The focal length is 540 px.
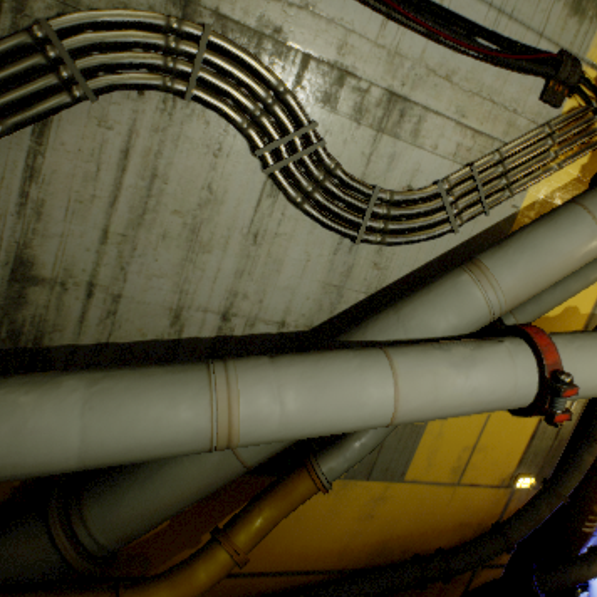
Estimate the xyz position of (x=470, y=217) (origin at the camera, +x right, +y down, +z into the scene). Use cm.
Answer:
(138, -65, 408)

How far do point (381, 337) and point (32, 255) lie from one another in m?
2.23

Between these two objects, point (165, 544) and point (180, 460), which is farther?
point (165, 544)

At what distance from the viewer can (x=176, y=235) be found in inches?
147

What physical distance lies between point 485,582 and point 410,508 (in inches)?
65.3

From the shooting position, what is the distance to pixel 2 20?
3.08 meters

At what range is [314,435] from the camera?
10.4 ft

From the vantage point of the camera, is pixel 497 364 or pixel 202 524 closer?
pixel 497 364

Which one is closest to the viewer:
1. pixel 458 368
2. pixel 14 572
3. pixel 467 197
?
pixel 458 368

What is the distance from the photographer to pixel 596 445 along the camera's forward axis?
5.27m

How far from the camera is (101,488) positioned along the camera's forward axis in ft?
12.0

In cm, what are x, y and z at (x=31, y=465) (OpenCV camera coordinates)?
(-120, 76, 277)

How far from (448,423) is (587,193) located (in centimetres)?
244

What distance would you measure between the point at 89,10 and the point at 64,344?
2051 millimetres

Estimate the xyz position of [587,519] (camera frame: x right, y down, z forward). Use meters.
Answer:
(3.27, 2.49, 5.71)

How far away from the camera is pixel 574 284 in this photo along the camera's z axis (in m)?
4.21

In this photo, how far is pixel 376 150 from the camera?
3790 mm

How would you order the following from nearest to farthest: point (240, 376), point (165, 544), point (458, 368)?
point (240, 376)
point (458, 368)
point (165, 544)

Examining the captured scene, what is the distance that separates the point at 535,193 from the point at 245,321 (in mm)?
2591

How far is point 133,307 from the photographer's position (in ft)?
12.6

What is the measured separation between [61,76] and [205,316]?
1.71 metres

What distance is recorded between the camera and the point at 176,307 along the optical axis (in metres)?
3.92

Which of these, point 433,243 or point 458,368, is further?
point 433,243
